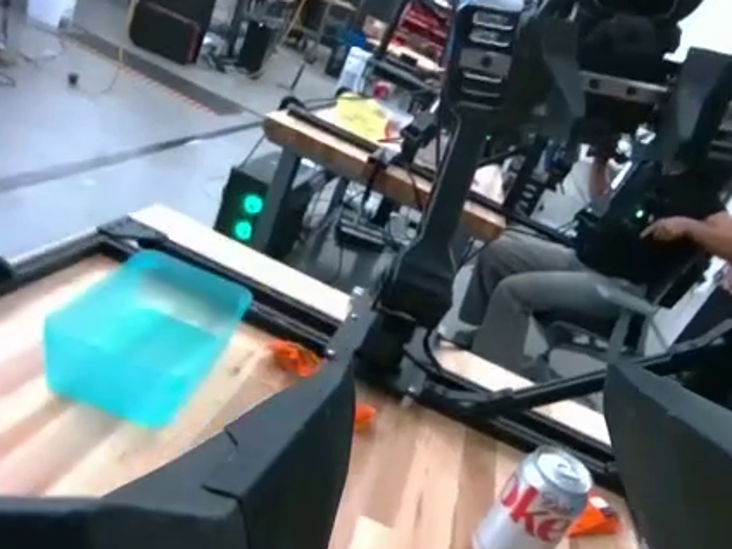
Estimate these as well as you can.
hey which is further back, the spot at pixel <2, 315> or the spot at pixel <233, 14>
The spot at pixel <233, 14>
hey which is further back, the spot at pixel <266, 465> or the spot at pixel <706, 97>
The spot at pixel <706, 97>
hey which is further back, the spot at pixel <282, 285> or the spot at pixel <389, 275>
The spot at pixel <282, 285>
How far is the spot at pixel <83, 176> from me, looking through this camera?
About 291.9 centimeters
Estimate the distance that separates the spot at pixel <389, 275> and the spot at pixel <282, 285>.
About 20.6 centimeters
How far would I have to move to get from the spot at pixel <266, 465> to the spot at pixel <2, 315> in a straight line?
About 60.9 centimeters
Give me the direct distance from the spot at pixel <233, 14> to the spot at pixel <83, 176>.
About 333.6 centimeters
